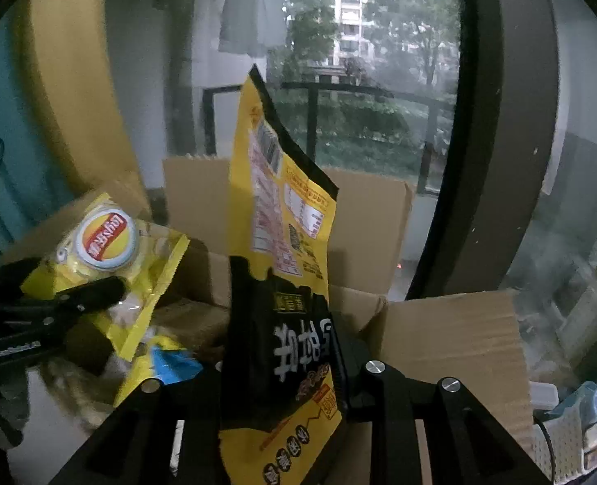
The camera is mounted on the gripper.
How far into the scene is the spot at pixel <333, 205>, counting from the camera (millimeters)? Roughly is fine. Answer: Approximately 125 millimeters
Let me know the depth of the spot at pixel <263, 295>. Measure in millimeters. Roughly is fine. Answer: Approximately 73 millimeters
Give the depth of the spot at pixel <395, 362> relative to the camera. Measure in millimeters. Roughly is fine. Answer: Approximately 158 millimeters
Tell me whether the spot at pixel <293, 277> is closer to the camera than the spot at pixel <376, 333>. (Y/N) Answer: Y
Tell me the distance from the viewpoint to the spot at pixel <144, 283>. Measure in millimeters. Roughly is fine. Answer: Approximately 165 millimeters
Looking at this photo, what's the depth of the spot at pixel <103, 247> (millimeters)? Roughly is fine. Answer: Approximately 139 millimeters
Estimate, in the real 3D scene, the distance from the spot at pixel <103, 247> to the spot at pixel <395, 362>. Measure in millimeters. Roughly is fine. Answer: Approximately 226 millimeters
